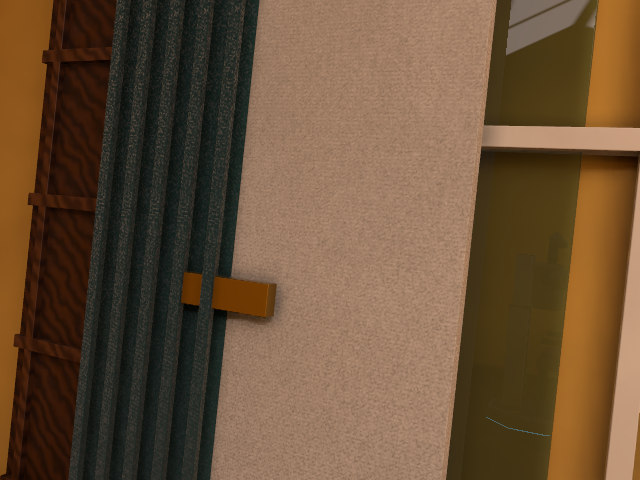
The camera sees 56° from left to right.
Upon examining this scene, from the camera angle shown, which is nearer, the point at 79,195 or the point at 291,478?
the point at 291,478

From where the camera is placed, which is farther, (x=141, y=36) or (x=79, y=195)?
(x=79, y=195)

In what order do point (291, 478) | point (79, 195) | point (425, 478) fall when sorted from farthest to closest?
point (79, 195)
point (291, 478)
point (425, 478)

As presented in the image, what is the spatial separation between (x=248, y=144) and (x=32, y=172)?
728mm

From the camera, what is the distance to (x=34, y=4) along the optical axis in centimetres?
154.8

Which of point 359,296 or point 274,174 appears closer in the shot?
point 359,296

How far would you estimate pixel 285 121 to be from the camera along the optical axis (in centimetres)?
108.7

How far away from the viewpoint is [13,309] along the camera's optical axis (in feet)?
5.05

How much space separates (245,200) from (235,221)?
4.4 centimetres

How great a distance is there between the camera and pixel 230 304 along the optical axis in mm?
1087

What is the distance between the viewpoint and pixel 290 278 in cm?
107.1

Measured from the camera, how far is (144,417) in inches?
47.15

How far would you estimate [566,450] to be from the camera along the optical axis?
0.98 meters

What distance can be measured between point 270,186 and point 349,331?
30.0 cm

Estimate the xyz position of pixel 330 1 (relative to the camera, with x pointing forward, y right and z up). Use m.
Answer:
(1.058, 0.019, 0.422)

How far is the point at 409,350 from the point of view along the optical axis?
0.97 m

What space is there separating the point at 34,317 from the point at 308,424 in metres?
0.75

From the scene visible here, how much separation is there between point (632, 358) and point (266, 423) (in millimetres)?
615

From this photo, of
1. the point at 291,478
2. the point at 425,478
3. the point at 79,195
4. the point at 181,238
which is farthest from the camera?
the point at 79,195

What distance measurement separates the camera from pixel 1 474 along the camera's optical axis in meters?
1.54

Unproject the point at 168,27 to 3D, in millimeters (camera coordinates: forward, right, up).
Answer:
(1164, -295, 414)

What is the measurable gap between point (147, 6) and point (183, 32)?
0.285 ft

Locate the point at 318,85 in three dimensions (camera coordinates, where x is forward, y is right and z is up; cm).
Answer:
(106.2, -0.3, 27.4)
